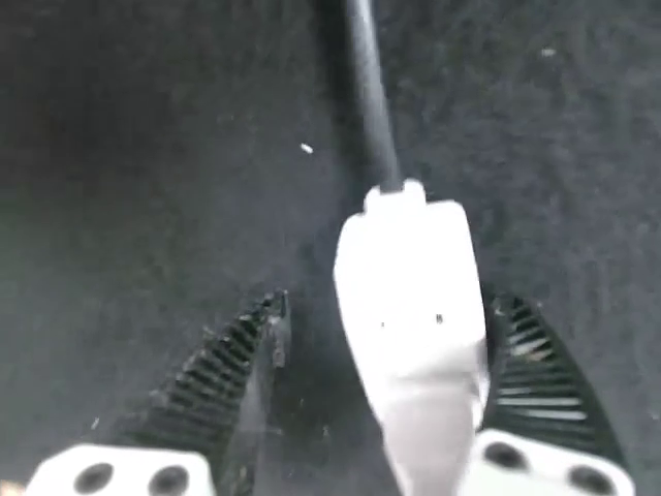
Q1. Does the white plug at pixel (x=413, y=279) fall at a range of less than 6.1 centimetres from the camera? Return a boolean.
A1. false

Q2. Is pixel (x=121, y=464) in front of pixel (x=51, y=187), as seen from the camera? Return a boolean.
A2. true

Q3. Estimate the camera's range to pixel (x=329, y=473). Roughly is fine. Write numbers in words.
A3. sixteen centimetres

